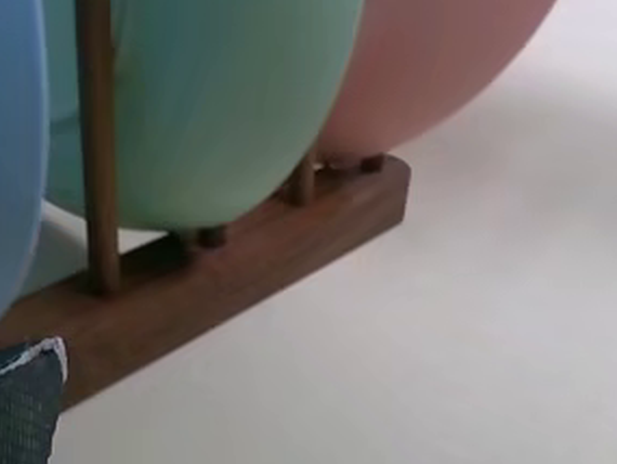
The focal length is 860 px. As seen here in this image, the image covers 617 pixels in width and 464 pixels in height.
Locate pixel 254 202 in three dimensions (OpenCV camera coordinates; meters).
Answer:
(-0.014, -0.007, 0.223)

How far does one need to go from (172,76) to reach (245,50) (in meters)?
0.017

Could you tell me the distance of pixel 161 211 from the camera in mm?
215

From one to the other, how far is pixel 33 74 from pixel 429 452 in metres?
0.126

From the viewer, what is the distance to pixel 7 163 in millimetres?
133

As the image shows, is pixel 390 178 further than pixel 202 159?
Yes

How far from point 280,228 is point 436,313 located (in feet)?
0.173

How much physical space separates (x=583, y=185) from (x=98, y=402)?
213mm

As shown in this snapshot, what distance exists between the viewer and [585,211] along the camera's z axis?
317 millimetres

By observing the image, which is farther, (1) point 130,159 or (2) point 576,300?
(2) point 576,300

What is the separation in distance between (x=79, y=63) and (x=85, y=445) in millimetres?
85

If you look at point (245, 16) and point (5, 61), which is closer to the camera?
point (5, 61)

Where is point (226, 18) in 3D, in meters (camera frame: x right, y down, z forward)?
(-0.017, -0.043, 0.177)

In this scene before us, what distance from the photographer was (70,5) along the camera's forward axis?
193 millimetres

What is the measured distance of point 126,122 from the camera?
19.6cm

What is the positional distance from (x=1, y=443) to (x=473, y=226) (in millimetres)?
237

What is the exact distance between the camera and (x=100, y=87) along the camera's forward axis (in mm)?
185

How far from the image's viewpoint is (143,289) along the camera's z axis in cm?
22.0

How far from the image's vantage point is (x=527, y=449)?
0.204 meters

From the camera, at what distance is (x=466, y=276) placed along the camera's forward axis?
271mm

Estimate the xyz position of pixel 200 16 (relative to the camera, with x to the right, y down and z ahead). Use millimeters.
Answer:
(-22, -44, 177)

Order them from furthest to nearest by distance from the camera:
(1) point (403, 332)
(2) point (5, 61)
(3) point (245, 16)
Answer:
1. (1) point (403, 332)
2. (3) point (245, 16)
3. (2) point (5, 61)

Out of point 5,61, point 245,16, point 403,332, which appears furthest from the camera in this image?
point 403,332
